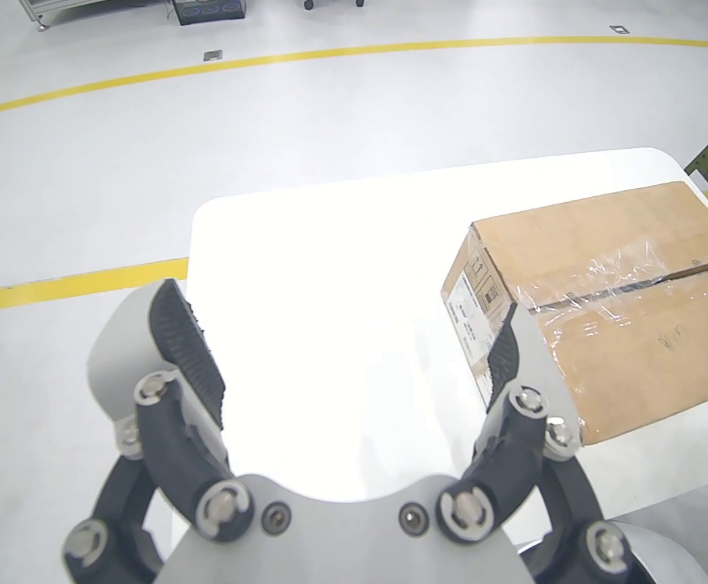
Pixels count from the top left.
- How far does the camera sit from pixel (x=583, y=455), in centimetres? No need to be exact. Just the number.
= 40
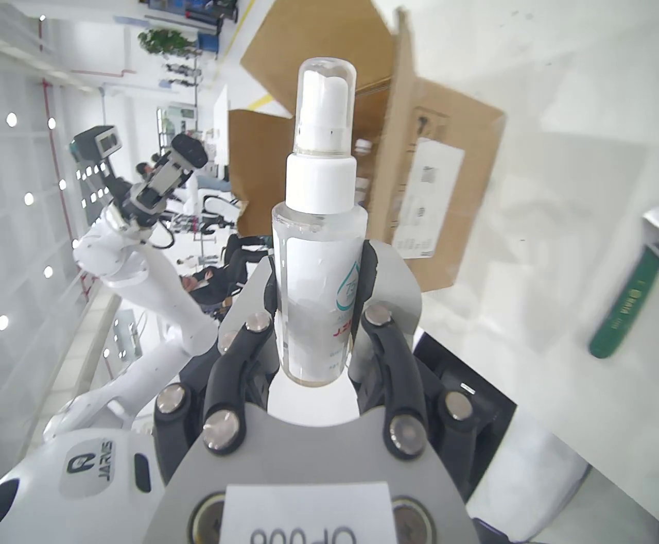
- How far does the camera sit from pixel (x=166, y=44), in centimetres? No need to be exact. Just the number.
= 417
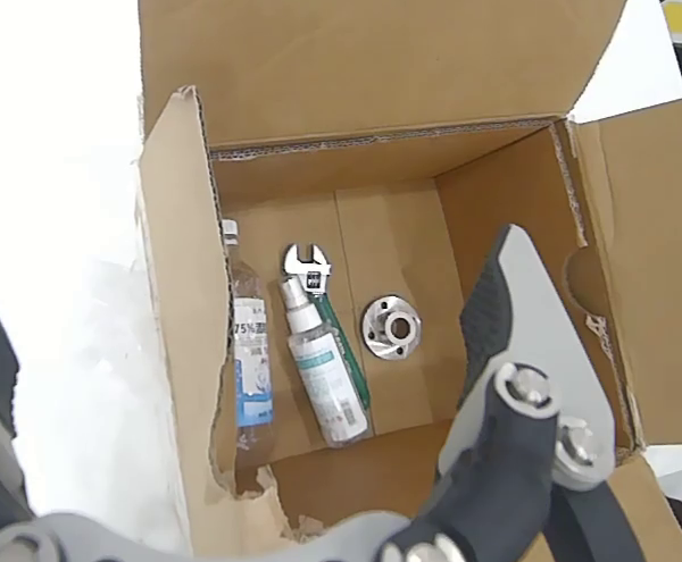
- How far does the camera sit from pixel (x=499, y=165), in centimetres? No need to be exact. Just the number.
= 47
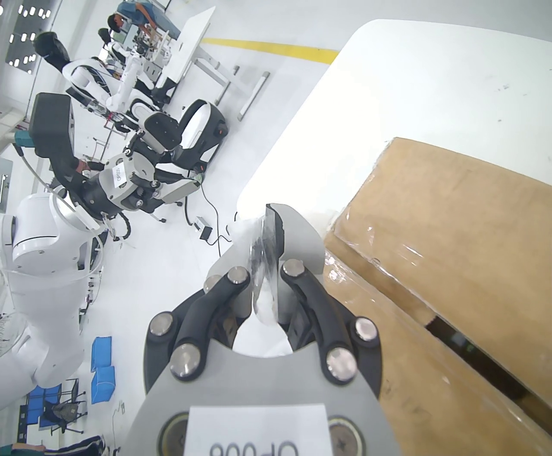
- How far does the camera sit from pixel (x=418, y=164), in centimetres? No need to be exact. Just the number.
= 17
